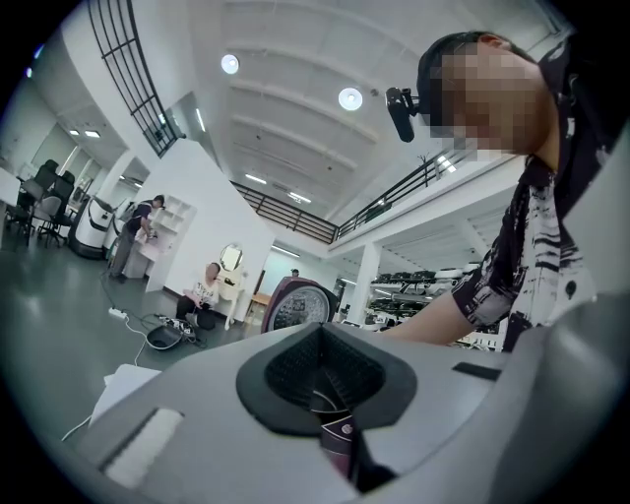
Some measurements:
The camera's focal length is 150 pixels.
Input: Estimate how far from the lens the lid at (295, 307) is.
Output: 17 inches
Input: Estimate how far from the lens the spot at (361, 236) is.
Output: 127 inches
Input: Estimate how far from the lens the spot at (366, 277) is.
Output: 102 inches
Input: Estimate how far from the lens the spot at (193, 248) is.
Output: 103 inches
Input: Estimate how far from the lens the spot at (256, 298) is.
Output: 99 inches
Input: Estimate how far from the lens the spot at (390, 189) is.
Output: 120 inches
